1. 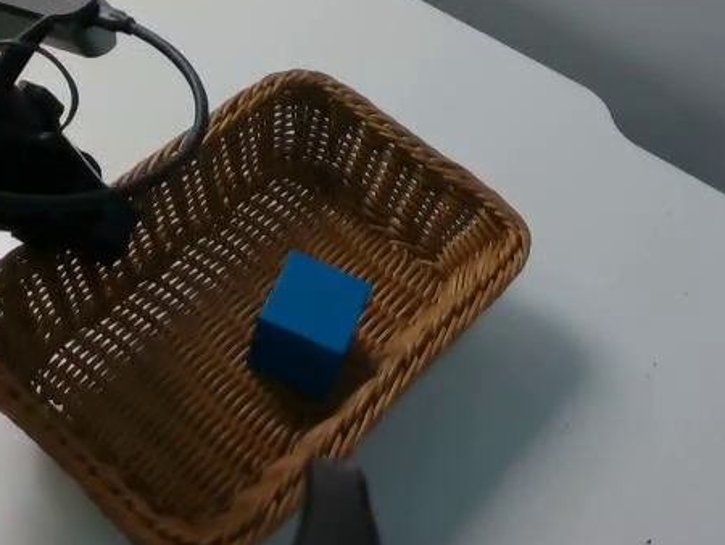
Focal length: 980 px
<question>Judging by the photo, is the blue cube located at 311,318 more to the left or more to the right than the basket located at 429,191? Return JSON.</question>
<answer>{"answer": "left"}</answer>
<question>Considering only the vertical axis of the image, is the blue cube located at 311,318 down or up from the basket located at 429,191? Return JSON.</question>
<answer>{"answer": "down"}</answer>
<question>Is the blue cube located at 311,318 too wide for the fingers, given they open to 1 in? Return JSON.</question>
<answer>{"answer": true}</answer>
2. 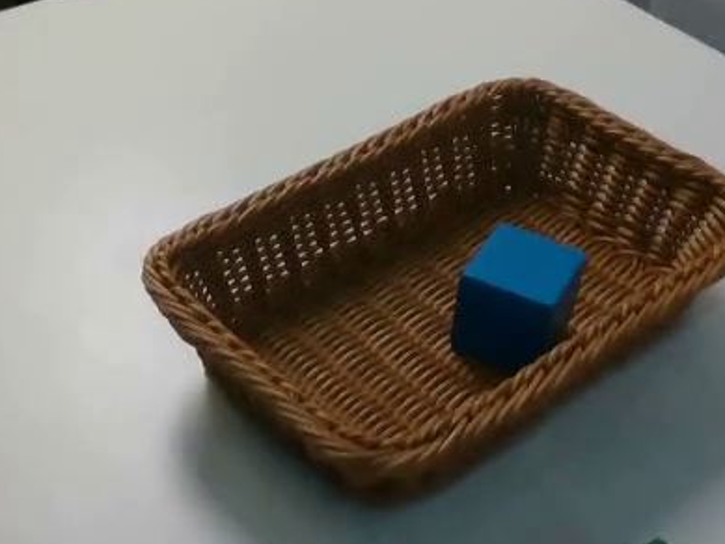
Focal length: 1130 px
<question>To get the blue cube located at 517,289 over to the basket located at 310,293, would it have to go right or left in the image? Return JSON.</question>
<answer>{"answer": "left"}</answer>
